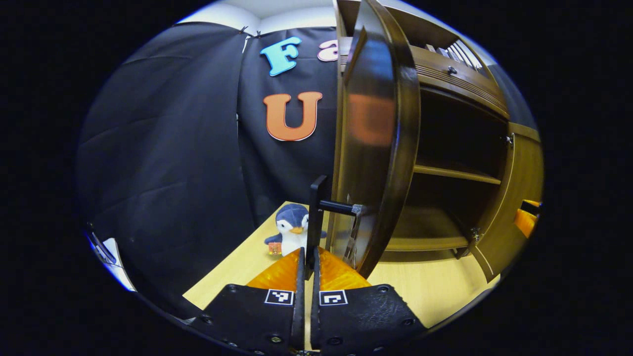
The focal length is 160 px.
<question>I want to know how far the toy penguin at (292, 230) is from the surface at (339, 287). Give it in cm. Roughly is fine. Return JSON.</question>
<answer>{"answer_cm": 32}</answer>
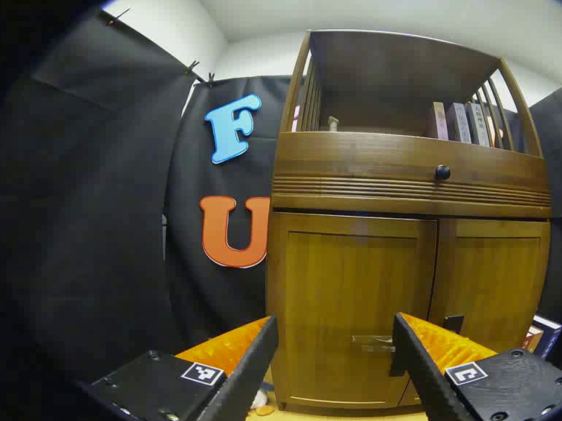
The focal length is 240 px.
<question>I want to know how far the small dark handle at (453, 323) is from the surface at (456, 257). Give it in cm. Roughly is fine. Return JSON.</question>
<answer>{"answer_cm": 13}</answer>
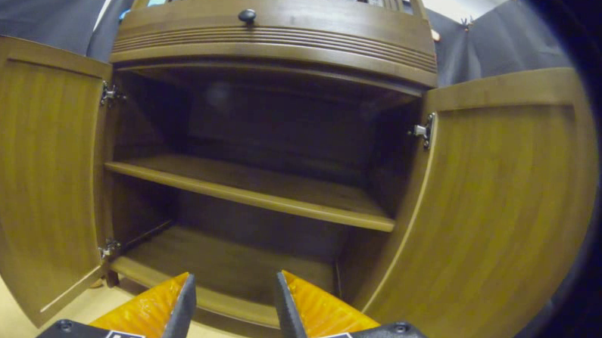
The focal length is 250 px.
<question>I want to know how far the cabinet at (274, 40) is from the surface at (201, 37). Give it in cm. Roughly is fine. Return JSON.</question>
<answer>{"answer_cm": 12}</answer>
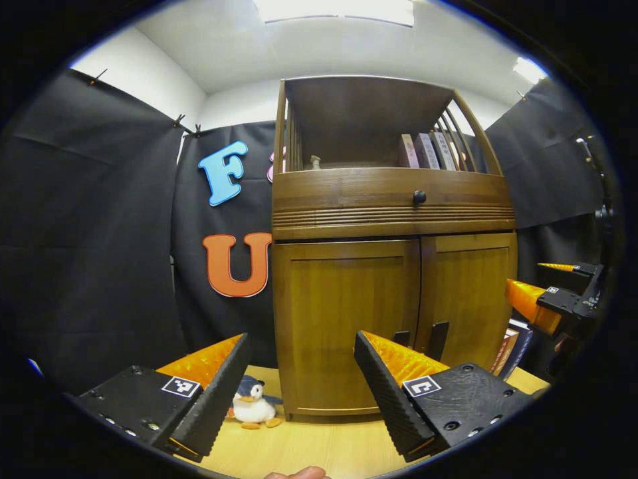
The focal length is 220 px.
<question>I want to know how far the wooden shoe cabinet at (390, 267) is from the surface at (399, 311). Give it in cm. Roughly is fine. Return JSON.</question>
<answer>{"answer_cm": 9}</answer>
